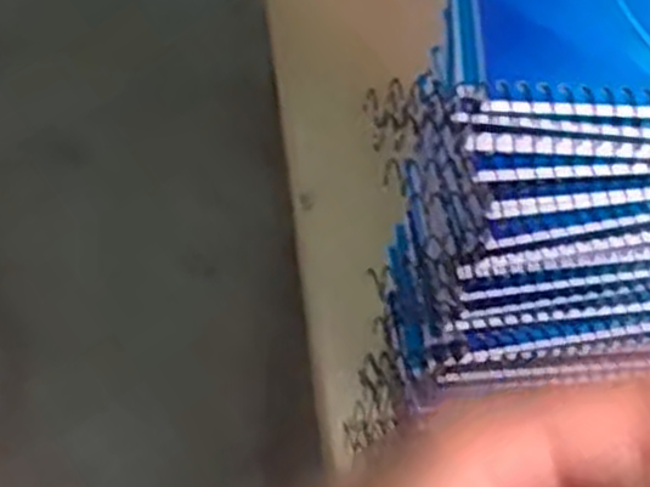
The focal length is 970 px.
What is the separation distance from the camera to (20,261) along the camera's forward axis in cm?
179.0

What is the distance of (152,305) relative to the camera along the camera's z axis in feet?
5.852

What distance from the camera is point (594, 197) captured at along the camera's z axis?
33.7 centimetres

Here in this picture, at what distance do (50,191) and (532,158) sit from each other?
1639 millimetres

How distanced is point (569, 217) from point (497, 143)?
0.042m

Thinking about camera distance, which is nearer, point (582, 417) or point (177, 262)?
point (582, 417)

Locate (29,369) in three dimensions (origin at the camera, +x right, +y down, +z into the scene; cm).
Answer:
(-51.0, 21.6, 174.2)

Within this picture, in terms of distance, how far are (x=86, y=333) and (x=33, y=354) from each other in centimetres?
9.5

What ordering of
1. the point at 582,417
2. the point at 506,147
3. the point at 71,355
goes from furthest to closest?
the point at 71,355 → the point at 506,147 → the point at 582,417

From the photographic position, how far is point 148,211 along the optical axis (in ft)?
6.093

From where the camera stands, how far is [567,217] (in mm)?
340

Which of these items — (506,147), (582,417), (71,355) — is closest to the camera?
(582,417)

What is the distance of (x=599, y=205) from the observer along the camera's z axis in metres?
0.339

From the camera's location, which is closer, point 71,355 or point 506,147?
point 506,147

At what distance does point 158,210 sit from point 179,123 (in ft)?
0.666

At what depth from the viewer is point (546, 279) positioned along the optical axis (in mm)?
367

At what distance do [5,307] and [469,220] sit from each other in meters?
1.552

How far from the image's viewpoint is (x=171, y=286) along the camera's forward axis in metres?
1.824

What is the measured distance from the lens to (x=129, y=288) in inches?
70.65

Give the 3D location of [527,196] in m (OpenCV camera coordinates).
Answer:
(0.070, -0.016, 0.335)

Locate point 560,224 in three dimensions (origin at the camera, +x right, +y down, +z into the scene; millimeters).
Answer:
(83, -7, 341)
